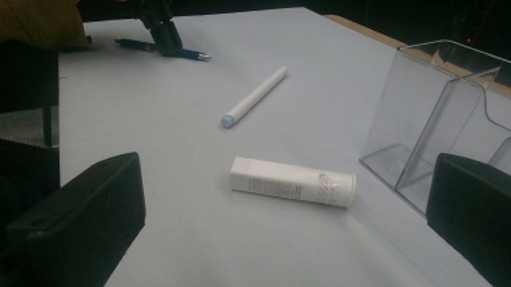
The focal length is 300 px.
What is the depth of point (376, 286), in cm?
17.2
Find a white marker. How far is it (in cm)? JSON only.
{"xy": [256, 95], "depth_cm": 32.4}
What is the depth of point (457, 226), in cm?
7.8
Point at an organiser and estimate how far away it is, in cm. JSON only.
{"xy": [460, 103], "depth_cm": 17.1}
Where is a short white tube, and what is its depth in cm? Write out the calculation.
Position in the image: (264, 178)
Endpoints: (230, 173), (353, 191)
Size in the image = sqrt((353 - 230)**2 + (191 - 173)**2) = 124 px
Real size ~ 8.7 cm
Distance = focal length * real size / size in the image = 300 * 8.7 / 124 = 21.0 cm
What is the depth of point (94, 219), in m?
0.064
